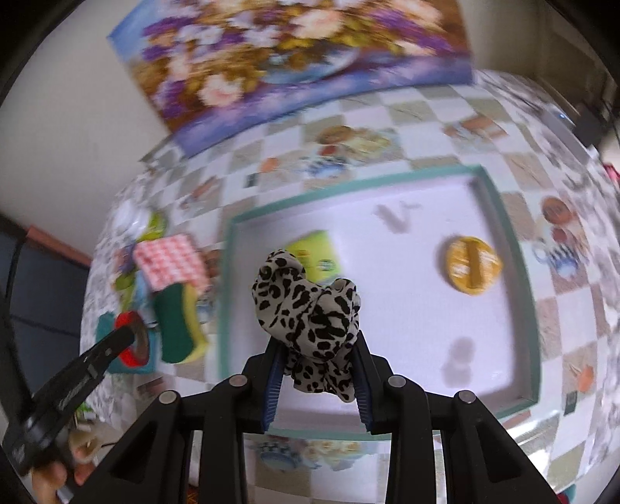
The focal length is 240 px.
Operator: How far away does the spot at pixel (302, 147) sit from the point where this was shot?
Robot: 31 cm
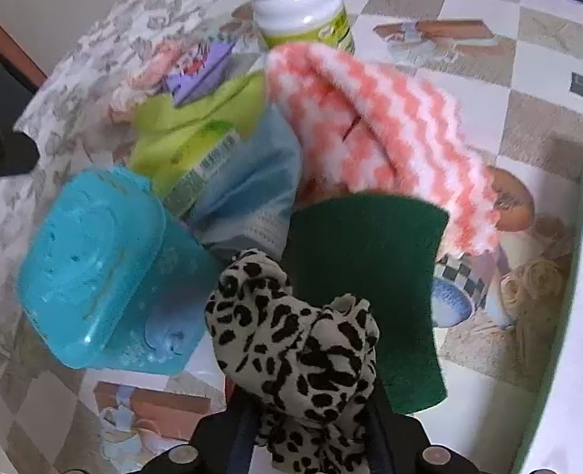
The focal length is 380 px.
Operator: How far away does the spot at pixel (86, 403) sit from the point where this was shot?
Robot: 21 cm
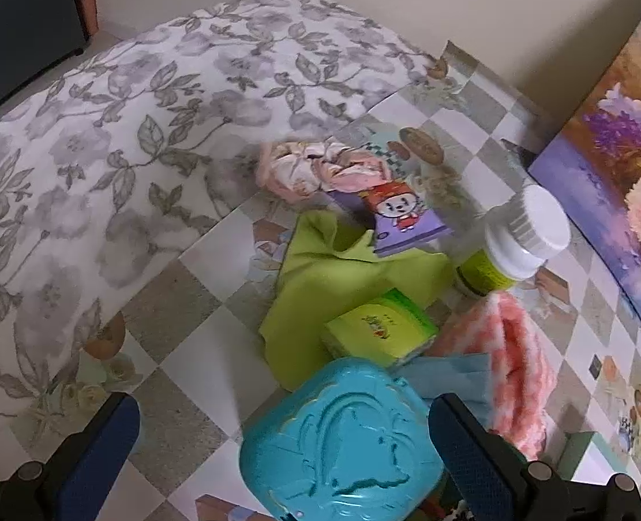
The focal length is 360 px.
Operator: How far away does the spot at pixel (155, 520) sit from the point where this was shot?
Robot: 16 cm
